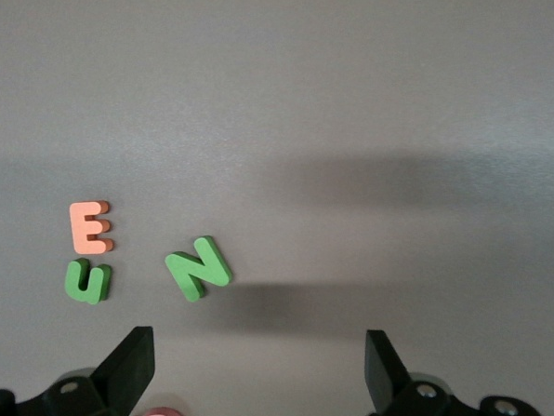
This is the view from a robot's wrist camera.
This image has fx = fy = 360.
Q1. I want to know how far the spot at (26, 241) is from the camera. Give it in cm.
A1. Around 22.5 cm.

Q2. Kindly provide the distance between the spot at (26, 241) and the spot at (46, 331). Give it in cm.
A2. Around 6.0 cm, point to point.

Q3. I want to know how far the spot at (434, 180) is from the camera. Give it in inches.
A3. Estimated at 7.9 in.

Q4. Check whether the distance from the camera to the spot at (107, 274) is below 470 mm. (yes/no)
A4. Yes

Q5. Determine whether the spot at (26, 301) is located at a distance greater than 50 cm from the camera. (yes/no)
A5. No

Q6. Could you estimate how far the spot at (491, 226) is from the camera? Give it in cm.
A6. 20.0 cm, roughly.

